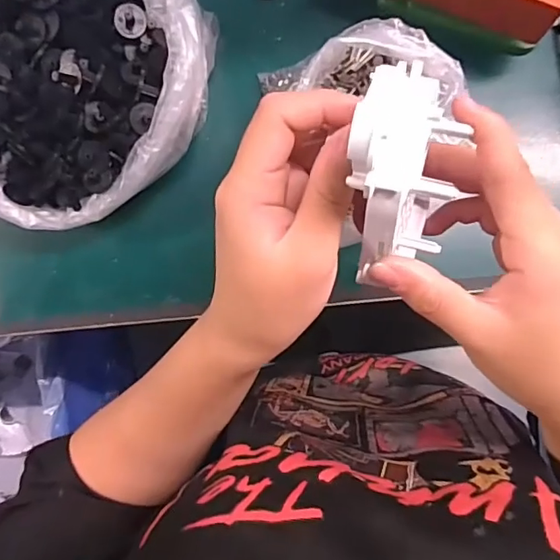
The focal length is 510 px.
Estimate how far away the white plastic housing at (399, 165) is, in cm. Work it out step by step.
Endpoints: (412, 61), (412, 258)
Real span ≈ 7.5 cm
Apparent span = 258 − 61 = 197 px
Distance = focal length × real span ÷ apparent span = 510 × 7.5 ÷ 197 = 19.4 cm
